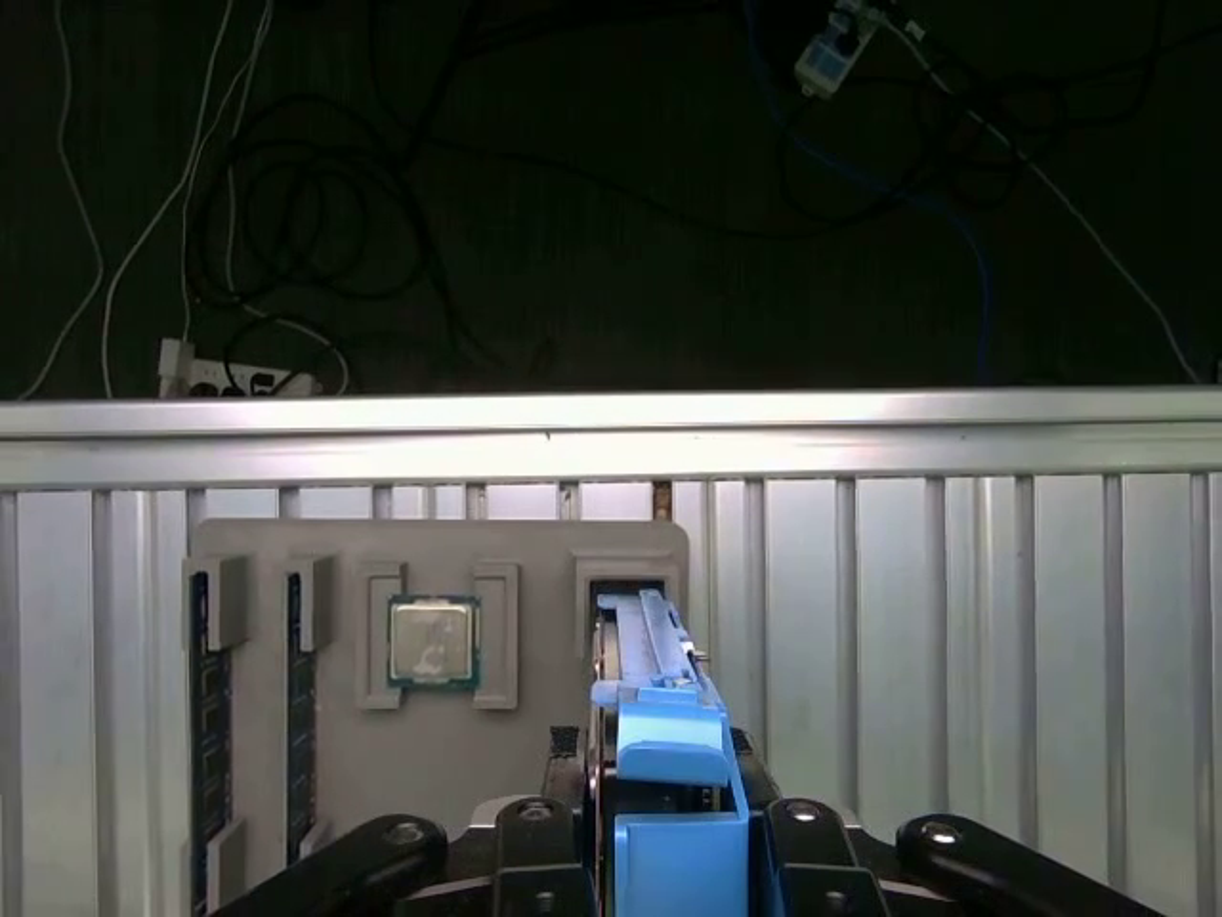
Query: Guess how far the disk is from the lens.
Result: ~19.6 centimeters.
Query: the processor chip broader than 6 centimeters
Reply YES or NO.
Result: NO.
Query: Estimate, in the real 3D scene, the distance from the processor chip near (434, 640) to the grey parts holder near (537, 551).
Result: ~5.5 centimeters.
